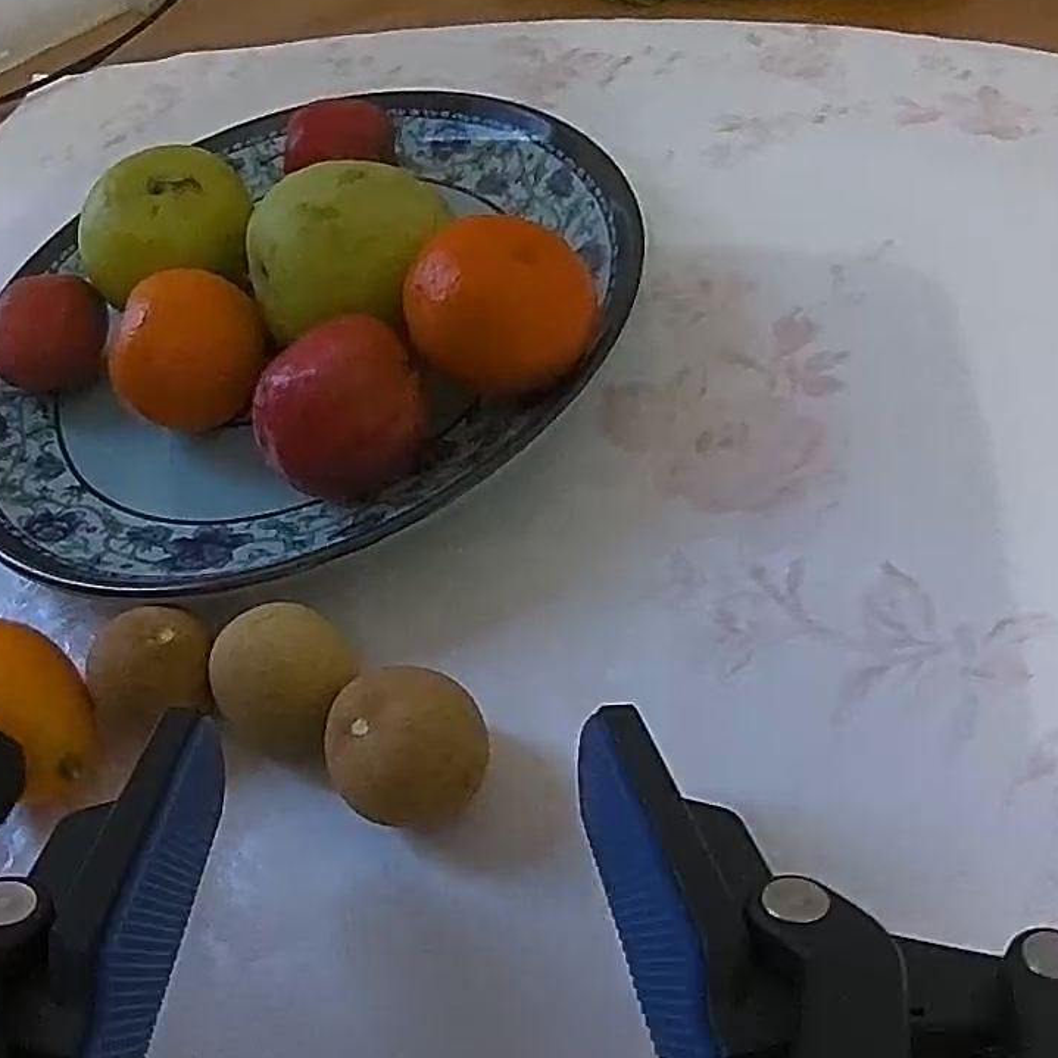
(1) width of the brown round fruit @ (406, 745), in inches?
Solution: About 0.9in.
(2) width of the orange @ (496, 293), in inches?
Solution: About 1.4in.
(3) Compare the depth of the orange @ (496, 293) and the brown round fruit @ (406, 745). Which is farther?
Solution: The orange.
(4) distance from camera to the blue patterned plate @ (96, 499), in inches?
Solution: About 7.6in.
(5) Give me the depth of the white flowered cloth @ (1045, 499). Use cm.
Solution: About 13.9cm.
